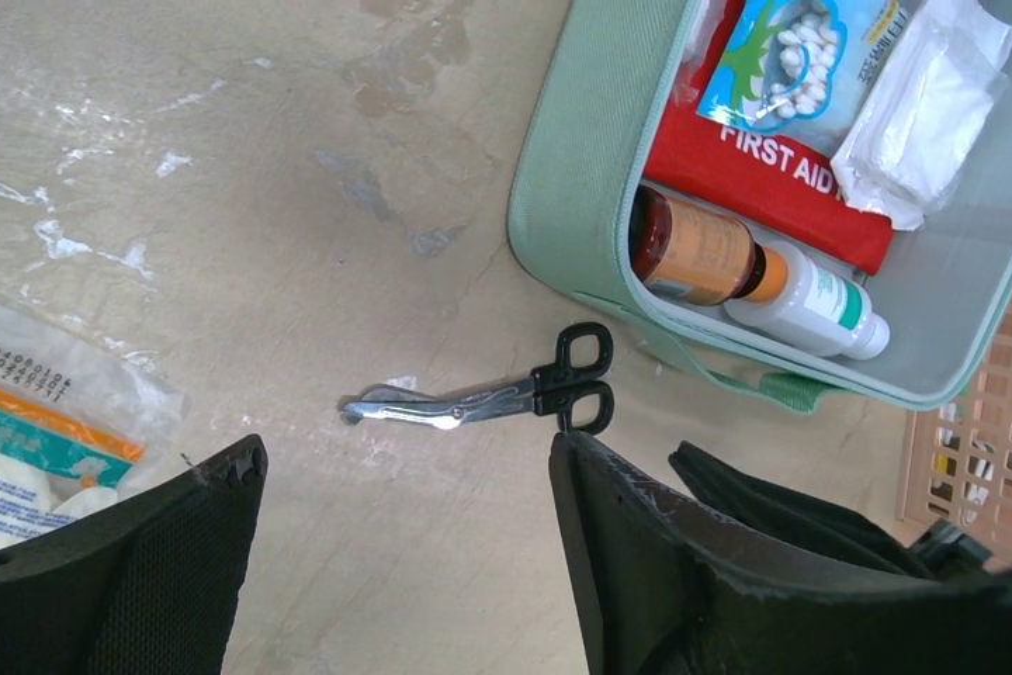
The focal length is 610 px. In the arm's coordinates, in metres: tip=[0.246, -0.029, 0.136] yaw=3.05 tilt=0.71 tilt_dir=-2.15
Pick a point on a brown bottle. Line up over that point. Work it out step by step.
Brown bottle: at (702, 263)
Going straight down, the gripper lands at: (321, 342)
Gap right in the image: about 0.158 m
Gap up in the image: about 0.035 m
Image right, in the arm's axes = (cos(yaw), sin(yaw)) = (cos(3.05), sin(3.05)) = (-0.996, 0.091)
Image up, in the arm's axes = (-sin(yaw), cos(yaw)) = (-0.091, -0.996)
Move = gap right * image right + gap up * image up = 0.158 * (-0.996, 0.091) + 0.035 * (-0.091, -0.996) = (-0.161, -0.020) m
New position = tip + move = (0.246, -0.029) + (-0.161, -0.020) = (0.085, -0.049) m
Length of the move = sqrt((-0.161)^2 + (-0.020)^2) = 0.162 m
Lined up already (within 0.02 m)? 0.162 >= 0.02, so no
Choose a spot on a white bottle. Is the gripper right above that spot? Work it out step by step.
White bottle: at (817, 317)
Going straight down, the gripper lands at: (321, 342)
Gap right in the image: about 0.238 m
Gap up in the image: about 0.007 m
Image right, in the arm's axes = (cos(yaw), sin(yaw)) = (cos(3.05), sin(3.05)) = (-0.996, 0.091)
Image up, in the arm's axes = (-sin(yaw), cos(yaw)) = (-0.091, -0.996)
Move = gap right * image right + gap up * image up = 0.238 * (-0.996, 0.091) + 0.007 * (-0.091, -0.996) = (-0.238, 0.015) m
New position = tip + move = (0.246, -0.029) + (-0.238, 0.015) = (0.008, -0.014) m
Length of the move = sqrt((-0.238)^2 + 0.015^2) = 0.238 m
Lined up (within 0.02 m)? 0.238 >= 0.02, so no
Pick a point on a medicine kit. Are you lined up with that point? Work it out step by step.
Medicine kit: at (941, 287)
Going straight down, the gripper lands at: (321, 342)
Gap right in the image: about 0.331 m
Gap up in the image: about 0.018 m
Image right, in the arm's axes = (cos(yaw), sin(yaw)) = (cos(3.05), sin(3.05)) = (-0.996, 0.091)
Image up, in the arm's axes = (-sin(yaw), cos(yaw)) = (-0.091, -0.996)
Move = gap right * image right + gap up * image up = 0.331 * (-0.996, 0.091) + 0.018 * (-0.091, -0.996) = (-0.331, 0.012) m
New position = tip + move = (0.246, -0.029) + (-0.331, 0.012) = (-0.085, -0.017) m
Length of the move = sqrt((-0.331)^2 + 0.012^2) = 0.331 m
Lined up (within 0.02 m)? 0.331 >= 0.02, so no
